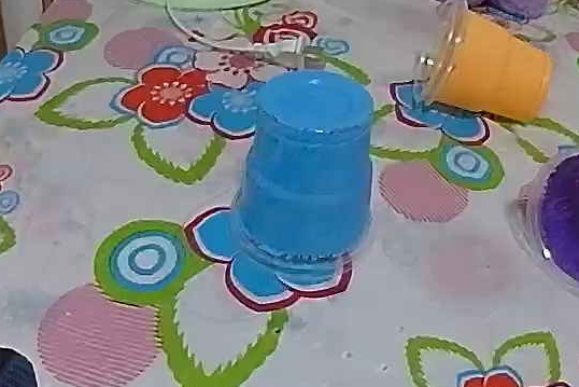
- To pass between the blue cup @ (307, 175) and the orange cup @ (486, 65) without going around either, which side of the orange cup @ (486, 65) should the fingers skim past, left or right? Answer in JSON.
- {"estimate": "left"}
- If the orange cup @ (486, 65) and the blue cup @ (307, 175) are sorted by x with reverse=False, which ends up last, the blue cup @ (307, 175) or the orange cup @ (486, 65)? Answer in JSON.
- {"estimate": "the orange cup"}
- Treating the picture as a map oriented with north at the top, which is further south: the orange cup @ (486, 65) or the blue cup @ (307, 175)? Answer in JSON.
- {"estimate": "the blue cup"}
